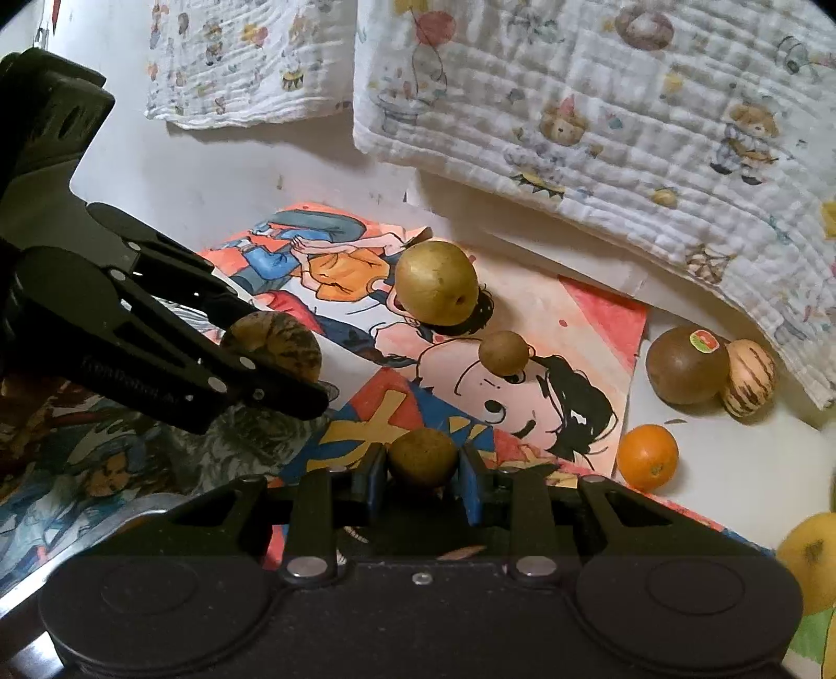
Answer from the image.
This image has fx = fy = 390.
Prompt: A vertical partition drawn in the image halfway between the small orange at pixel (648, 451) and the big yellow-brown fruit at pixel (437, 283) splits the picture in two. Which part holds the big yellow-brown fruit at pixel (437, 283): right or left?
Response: Left.

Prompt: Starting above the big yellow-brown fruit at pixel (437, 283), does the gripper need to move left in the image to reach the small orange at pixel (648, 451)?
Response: No.

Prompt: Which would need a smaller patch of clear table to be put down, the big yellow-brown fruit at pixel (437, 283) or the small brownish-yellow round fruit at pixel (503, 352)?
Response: The small brownish-yellow round fruit.

